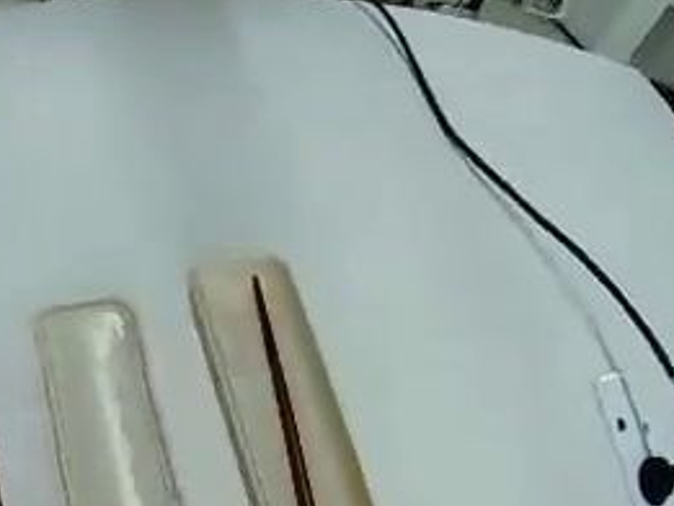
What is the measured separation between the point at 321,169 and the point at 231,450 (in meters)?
0.212

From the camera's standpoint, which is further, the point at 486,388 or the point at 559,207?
the point at 559,207

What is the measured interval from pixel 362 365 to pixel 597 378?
0.202 metres

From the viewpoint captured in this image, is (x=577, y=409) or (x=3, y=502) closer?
(x=3, y=502)

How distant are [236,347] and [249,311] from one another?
0.024 metres

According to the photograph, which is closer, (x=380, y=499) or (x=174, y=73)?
(x=380, y=499)

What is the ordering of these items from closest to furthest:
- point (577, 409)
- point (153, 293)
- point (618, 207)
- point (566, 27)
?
point (153, 293) → point (577, 409) → point (618, 207) → point (566, 27)

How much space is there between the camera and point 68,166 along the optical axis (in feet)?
1.044

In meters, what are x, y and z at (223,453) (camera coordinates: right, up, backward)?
(-0.054, -0.098, -0.251)

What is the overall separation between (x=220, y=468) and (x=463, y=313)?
19.2 centimetres

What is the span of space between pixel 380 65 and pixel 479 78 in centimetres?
12.7

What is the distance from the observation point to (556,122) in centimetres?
57.9

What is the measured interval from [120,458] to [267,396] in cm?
8.3

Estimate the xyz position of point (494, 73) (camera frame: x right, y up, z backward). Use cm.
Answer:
(18.7, 20.8, -59.0)

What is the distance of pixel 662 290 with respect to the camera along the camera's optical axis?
1.597 feet

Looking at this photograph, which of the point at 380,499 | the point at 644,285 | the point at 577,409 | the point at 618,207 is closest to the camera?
the point at 380,499

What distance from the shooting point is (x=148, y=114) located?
0.367 meters

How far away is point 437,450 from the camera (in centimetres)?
29.6

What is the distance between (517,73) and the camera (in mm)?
616

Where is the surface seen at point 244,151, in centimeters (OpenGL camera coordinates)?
(-6.2, 7.2, -37.4)

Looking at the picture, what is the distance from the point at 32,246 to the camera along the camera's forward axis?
27.8 cm

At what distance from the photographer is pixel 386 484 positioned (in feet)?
0.894

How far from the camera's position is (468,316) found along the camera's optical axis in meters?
0.360
